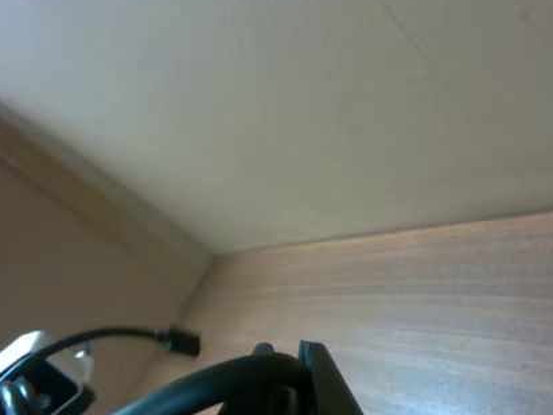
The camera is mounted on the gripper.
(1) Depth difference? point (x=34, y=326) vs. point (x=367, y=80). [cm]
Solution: 49.7 centimeters
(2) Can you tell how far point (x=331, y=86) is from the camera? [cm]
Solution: 42.5 centimeters
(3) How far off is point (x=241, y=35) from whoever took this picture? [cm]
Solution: 42.3 centimeters
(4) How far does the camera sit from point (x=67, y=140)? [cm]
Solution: 91.7 centimeters
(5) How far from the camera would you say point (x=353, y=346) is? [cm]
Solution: 51.4 centimeters
